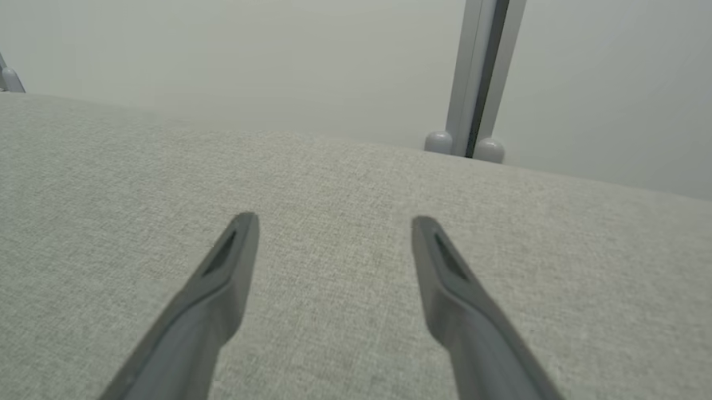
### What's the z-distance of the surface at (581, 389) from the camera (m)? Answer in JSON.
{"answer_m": 0.138}

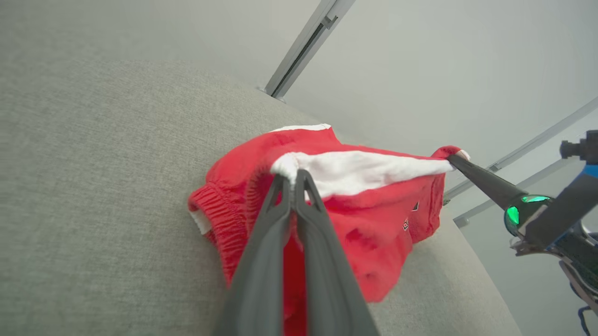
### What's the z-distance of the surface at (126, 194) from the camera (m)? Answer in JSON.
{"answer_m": 0.144}

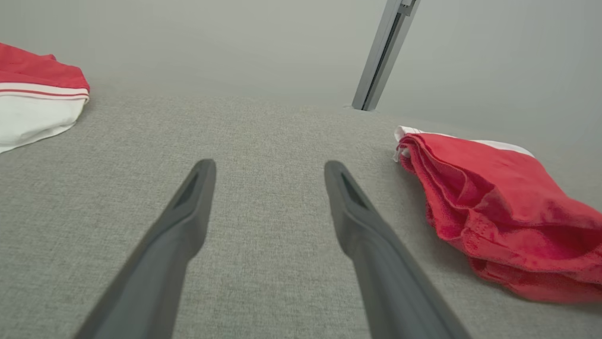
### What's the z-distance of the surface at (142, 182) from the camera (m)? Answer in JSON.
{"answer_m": 0.224}

